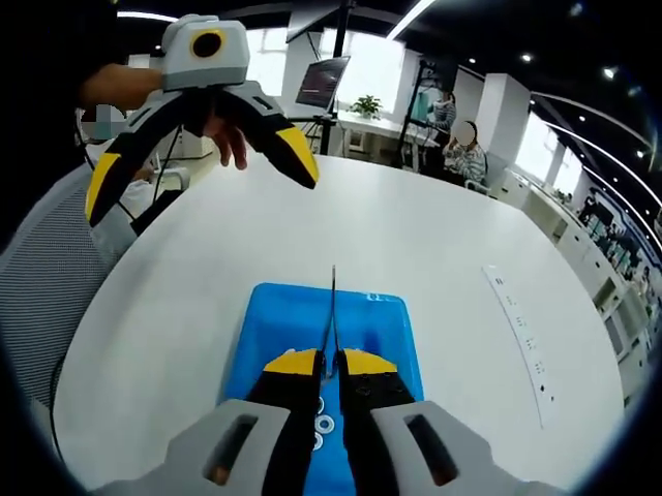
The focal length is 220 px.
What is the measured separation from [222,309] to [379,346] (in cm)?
15.5

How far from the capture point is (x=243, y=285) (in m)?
0.223

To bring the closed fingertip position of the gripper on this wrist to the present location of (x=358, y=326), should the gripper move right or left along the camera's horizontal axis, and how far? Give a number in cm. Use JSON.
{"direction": "right", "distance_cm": 2.0}

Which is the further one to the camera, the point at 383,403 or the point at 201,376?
the point at 201,376

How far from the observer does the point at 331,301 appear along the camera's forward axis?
17.2cm

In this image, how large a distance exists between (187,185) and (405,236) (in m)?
0.983

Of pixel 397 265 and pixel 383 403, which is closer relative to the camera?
pixel 383 403

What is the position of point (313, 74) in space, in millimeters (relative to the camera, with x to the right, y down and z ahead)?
(-78, -747, 692)

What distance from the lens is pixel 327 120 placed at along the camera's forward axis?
26.40 inches

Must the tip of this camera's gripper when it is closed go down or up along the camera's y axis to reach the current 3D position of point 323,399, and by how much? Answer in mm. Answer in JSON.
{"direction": "down", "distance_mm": 54}

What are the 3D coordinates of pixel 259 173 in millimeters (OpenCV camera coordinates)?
(-171, -186, 466)

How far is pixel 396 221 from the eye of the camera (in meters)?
0.380

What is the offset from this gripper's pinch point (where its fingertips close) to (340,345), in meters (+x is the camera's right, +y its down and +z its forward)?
(0.004, 0.022, 0.060)

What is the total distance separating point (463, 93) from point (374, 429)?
475.0 cm

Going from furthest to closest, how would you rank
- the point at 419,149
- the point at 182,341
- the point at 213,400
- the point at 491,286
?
the point at 419,149 > the point at 491,286 > the point at 182,341 > the point at 213,400

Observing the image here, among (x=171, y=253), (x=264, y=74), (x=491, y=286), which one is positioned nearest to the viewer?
(x=171, y=253)

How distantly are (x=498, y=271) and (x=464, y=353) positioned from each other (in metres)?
0.216

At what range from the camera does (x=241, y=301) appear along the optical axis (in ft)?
0.679

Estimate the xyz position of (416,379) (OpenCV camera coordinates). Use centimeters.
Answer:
(5.6, 8.5, 12.1)

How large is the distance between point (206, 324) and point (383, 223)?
0.305m

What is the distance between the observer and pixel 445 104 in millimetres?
1354

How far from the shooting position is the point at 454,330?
0.704ft

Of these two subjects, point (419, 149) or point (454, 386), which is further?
point (419, 149)

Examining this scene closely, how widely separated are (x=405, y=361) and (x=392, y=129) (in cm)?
213.3

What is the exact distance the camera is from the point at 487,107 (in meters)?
2.478

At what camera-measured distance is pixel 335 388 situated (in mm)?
154

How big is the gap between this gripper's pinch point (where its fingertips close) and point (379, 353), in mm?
72
